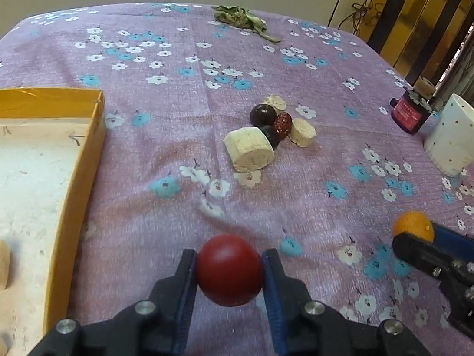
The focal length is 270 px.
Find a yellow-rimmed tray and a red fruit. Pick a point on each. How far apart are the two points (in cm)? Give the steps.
Yellow-rimmed tray: at (1, 164), depth ≈ 18.3 cm
Red fruit: at (228, 265), depth ≈ 10.3 cm
Gap across the image ≈ 21.9 cm
Depth gap = 18.3 - 10.3 = 8.0 cm
Straight-line distance = √(gap across the image² + depth gap²) = √(21.9² + 8.0²) = 23.3 cm
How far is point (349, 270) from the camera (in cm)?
19.4
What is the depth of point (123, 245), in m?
0.175
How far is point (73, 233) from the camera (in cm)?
15.1
